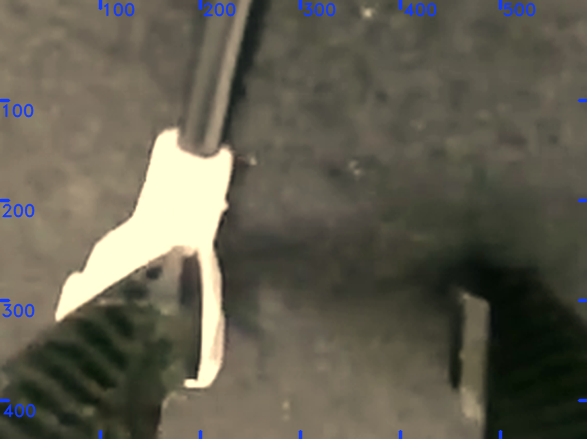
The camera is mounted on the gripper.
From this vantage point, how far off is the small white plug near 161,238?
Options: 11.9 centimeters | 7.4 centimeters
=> 11.9 centimeters
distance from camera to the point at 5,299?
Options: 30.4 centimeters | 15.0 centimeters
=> 15.0 centimeters
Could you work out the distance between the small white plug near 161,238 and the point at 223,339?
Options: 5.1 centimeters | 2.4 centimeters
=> 2.4 centimeters
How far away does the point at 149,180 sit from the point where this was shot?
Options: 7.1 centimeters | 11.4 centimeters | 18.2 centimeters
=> 11.4 centimeters
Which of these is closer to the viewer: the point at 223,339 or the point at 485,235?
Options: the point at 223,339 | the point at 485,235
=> the point at 485,235
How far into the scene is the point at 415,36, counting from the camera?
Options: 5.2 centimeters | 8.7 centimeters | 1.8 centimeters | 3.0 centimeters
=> 8.7 centimeters
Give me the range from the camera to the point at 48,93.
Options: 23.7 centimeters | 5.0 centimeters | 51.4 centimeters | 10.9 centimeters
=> 10.9 centimeters
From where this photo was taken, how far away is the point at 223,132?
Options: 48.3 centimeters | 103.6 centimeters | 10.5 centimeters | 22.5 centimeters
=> 10.5 centimeters
